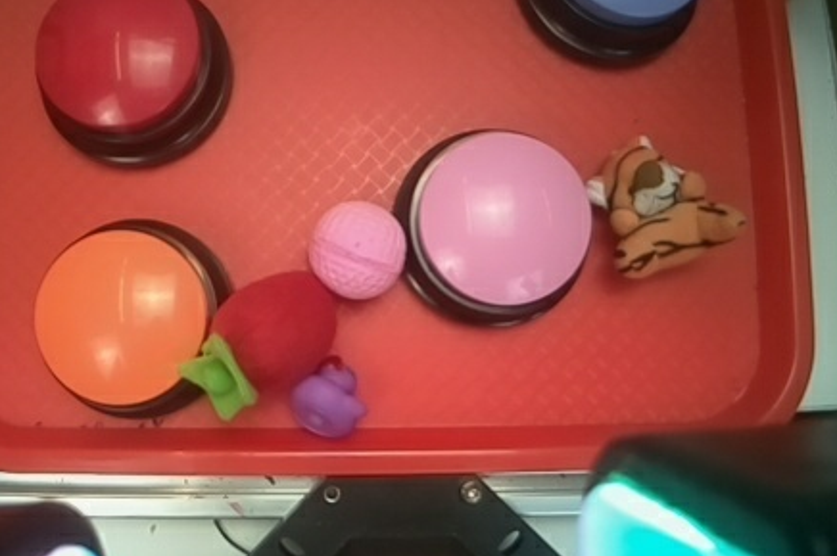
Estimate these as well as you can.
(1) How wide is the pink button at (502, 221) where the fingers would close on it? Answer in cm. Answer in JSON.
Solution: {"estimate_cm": 7.3}
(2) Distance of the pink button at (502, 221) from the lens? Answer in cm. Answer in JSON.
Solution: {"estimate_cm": 25.5}
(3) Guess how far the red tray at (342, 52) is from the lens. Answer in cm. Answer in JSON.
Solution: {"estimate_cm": 29.6}
